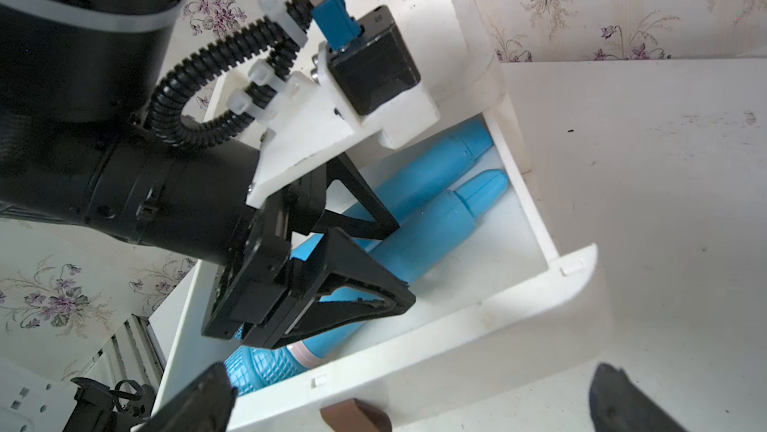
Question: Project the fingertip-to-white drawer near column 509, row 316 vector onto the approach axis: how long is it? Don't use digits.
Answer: four centimetres

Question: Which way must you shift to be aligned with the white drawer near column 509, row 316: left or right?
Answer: right

